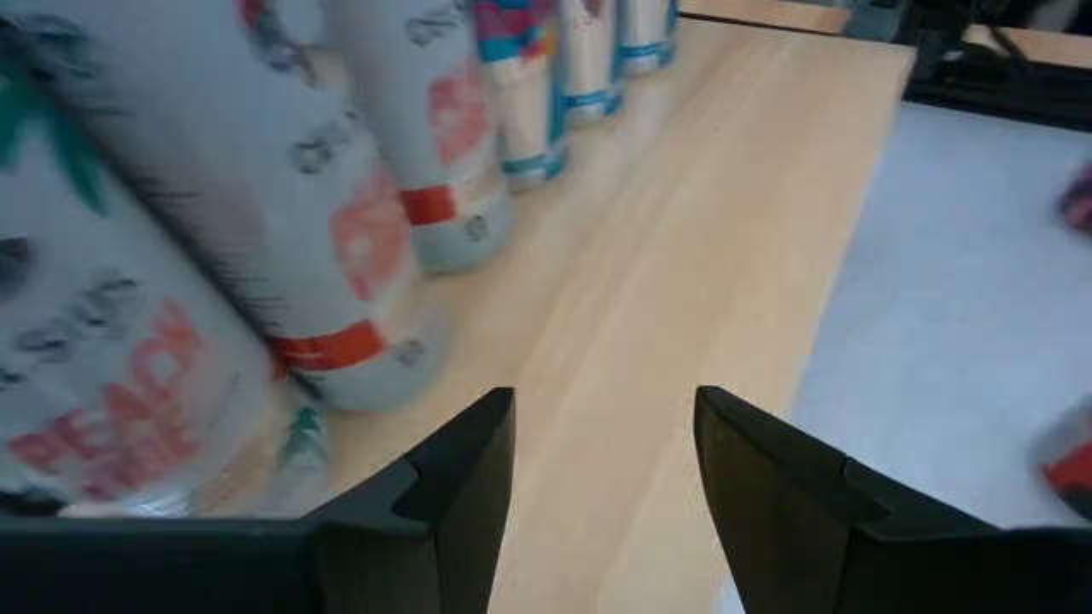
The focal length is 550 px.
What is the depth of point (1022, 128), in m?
0.467
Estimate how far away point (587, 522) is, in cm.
16.2
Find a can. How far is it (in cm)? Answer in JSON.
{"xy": [210, 101], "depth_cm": 10.2}
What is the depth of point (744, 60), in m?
0.311
